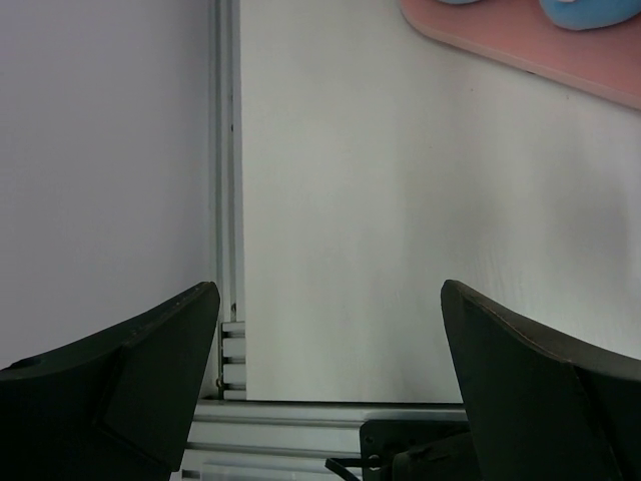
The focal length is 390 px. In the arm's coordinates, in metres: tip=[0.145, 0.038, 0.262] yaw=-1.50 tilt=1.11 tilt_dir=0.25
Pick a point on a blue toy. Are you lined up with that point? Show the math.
Blue toy: at (571, 14)
Spot straight below the gripper: (417, 310)
Gap right in the picture ≈ 0.145 m
Gap up in the picture ≈ 0.234 m
Picture right, in the arm's axes = (cos(yaw), sin(yaw)) = (cos(-1.50), sin(-1.50)) = (0.071, -0.997)
Picture up, in the arm's axes = (-sin(yaw), cos(yaw)) = (0.997, 0.071)
Move = gap right × picture right + gap up × picture up = 0.145 × (0.071, -0.997) + 0.234 × (0.997, 0.071) = (0.244, -0.128) m
New position = tip + move = (0.145, 0.038) + (0.244, -0.128) = (0.389, -0.090) m
Length of the move = √(0.244² + (-0.128)²) = 0.276 m
Lined up (within 0.02 m)? 0.276 ≥ 0.02, so no
